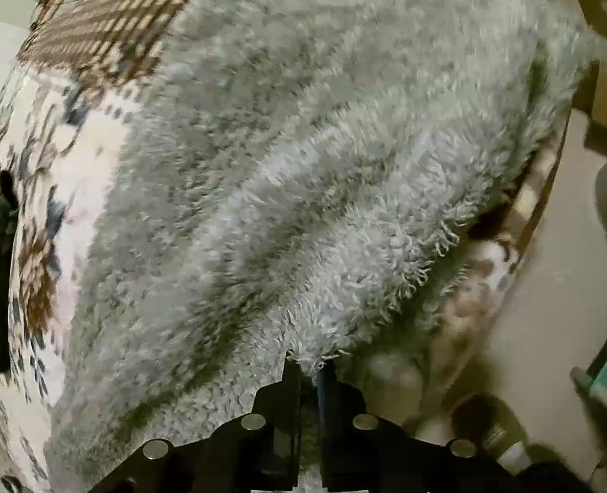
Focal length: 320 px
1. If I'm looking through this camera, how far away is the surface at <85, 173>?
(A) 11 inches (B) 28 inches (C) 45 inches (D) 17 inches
A
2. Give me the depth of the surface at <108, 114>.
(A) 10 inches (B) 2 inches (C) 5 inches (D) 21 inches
A
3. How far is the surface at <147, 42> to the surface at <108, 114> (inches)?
3 inches
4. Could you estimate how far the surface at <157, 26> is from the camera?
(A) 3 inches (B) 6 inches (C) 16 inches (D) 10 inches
D
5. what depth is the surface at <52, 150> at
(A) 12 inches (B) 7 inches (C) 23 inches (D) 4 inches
A
